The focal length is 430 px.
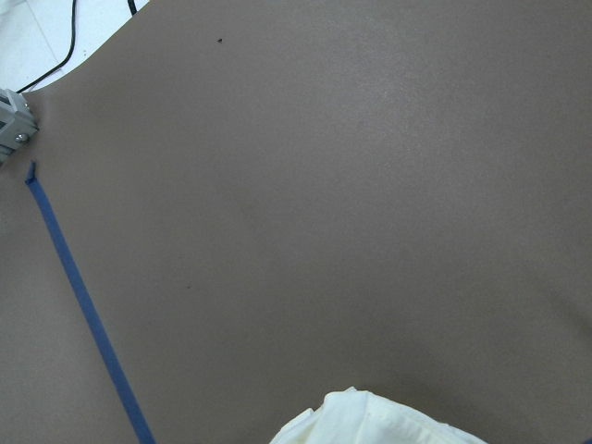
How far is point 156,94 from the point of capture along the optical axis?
32.2cm

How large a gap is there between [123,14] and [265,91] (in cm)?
31.8

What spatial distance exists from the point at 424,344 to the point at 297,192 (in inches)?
4.52

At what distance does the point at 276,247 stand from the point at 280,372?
0.074 metres

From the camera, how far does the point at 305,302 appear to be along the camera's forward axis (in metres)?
0.252

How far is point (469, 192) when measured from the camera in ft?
0.771

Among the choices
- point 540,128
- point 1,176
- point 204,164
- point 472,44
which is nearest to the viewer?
point 540,128

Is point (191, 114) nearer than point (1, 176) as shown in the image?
Yes

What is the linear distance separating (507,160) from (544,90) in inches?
1.74

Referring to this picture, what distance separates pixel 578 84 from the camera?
228 millimetres

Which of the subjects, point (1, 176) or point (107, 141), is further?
point (1, 176)

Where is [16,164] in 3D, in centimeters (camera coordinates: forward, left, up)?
(35.2, 23.2, 4.7)

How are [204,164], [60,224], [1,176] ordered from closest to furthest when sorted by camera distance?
[204,164] < [60,224] < [1,176]

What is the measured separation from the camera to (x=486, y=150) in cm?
23.7

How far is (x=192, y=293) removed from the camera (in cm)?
27.7

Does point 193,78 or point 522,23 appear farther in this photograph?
point 193,78

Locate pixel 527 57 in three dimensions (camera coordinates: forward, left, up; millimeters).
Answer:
(240, -130, 92)

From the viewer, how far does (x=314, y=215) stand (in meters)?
0.262

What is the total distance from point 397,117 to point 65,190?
0.833ft

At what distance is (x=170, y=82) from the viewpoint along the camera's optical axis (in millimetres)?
320

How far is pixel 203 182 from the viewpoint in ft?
0.958

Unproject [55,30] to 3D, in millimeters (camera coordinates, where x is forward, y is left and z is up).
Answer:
(535, 303, 240)

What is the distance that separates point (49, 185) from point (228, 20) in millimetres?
190
